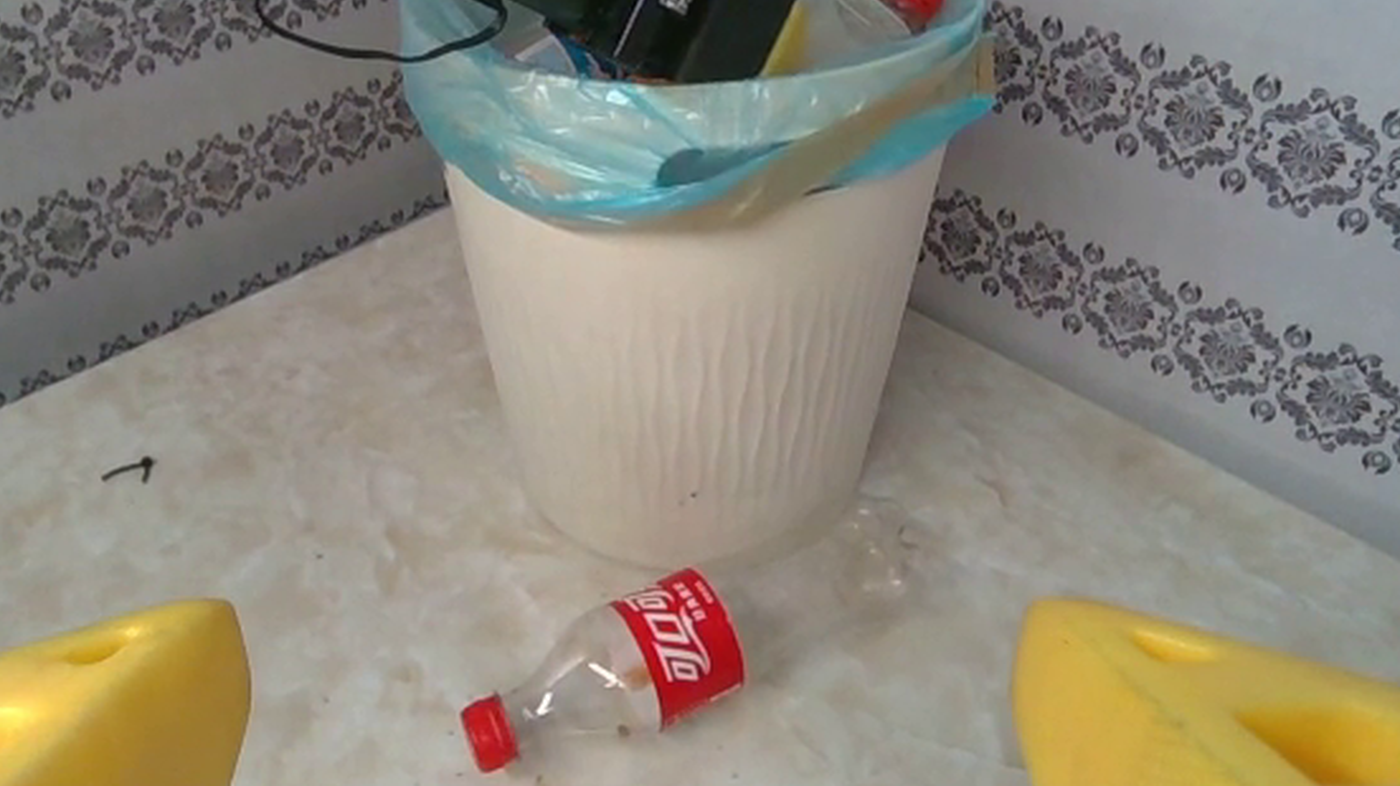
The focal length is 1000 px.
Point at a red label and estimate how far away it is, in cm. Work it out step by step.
Position in the image: (680, 622)
Endpoints: (660, 582), (708, 700)
Size in pixels = sqrt((708 - 660)^2 + (700 - 582)^2) = 127 px
Actual size ≈ 5.6 cm
Depth = focal length * actual size / size in pixels = 1000 * 5.6 / 127 = 44.1 cm
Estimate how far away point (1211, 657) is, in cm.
7.7
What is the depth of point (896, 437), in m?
0.637
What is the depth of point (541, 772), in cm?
46.4
